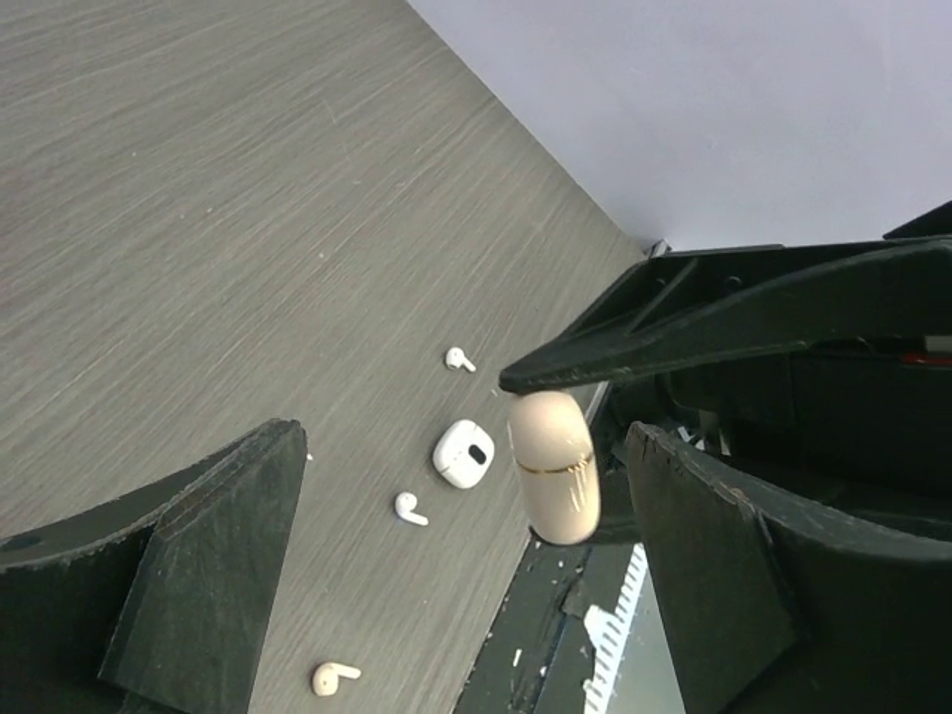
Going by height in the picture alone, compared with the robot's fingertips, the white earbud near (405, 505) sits lower.
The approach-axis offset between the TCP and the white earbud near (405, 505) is 11 cm.
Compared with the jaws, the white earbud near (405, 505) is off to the left.
